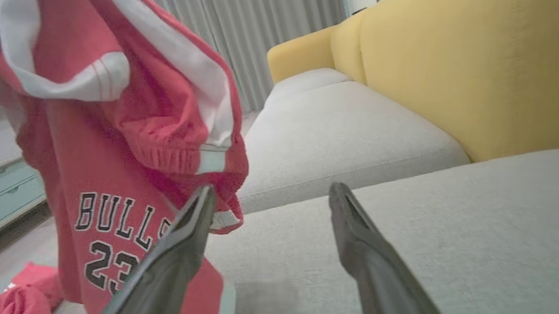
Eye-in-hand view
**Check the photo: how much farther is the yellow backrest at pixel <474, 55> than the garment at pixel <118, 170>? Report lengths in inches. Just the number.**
14.2

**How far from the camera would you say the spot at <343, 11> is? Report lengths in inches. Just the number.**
129.5

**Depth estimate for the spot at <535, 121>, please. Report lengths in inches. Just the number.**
18.4

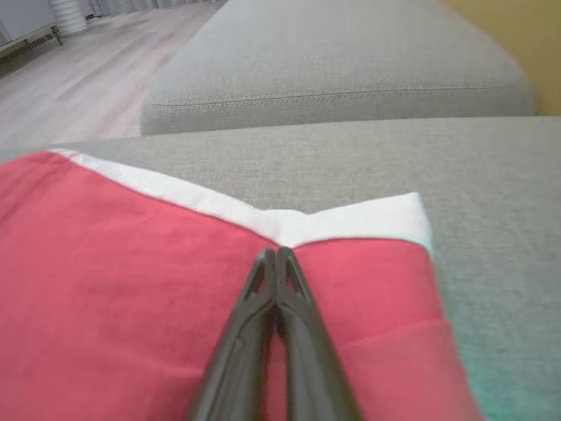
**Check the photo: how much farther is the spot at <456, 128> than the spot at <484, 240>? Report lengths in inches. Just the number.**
3.7

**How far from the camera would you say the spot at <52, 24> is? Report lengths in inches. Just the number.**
86.8

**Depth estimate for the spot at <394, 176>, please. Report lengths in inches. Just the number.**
6.7

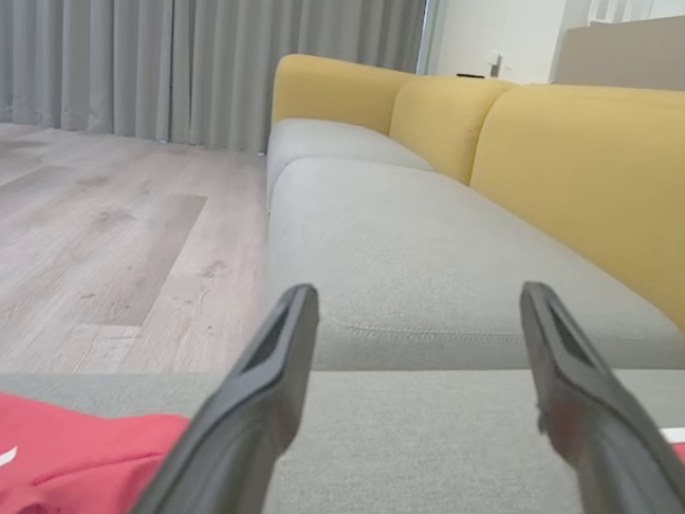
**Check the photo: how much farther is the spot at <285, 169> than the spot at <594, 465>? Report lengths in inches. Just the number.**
55.2

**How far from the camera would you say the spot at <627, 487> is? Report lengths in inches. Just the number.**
2.5

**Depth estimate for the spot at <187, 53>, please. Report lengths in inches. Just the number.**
131.7

